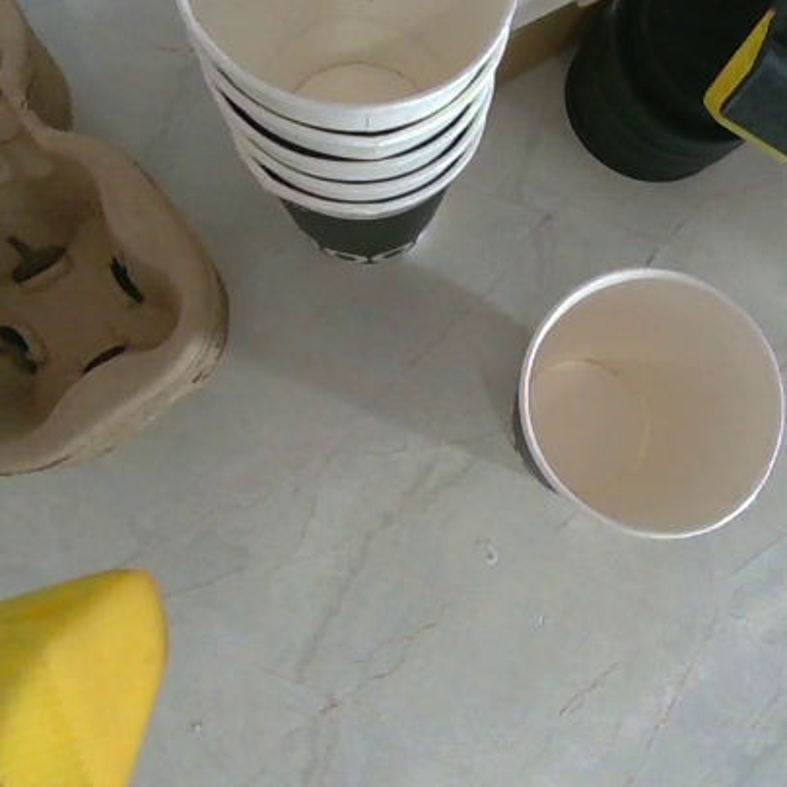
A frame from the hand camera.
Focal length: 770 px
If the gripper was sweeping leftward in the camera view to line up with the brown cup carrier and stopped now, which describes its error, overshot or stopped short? stopped short
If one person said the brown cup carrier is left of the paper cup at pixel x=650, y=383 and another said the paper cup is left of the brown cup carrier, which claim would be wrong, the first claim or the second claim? the second claim
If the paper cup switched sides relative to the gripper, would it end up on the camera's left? yes
